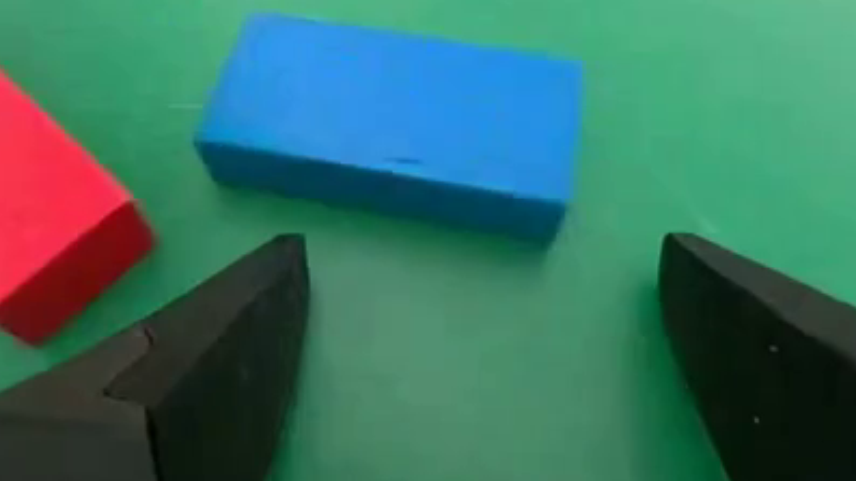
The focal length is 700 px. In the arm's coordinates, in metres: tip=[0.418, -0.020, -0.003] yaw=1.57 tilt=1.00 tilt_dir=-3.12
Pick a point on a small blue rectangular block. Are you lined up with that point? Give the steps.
Small blue rectangular block: at (391, 128)
Going straight down, the gripper lands at: (479, 277)
Offset right in the image ≈ -0.013 m
Offset up in the image ≈ 0.018 m
Image right, in the arm's axes = (cos(yaw), sin(yaw)) = (cos(1.57), sin(1.57)) = (0.001, 1.000)
Image up, in the arm's axes = (-sin(yaw), cos(yaw)) = (-1.000, 0.001)
Move = offset right × image right + offset up × image up = -0.013 × (0.001, 1.000) + 0.018 × (-1.000, 0.001) = (-0.018, -0.013) m
Target = tip + move = (0.418, -0.020) + (-0.018, -0.013) = (0.400, -0.033) m
Distance to move = √((-0.018)² + (-0.013)²) = 0.022 m
Lined up (within 0.02 m)? 0.022 ≥ 0.02, so no
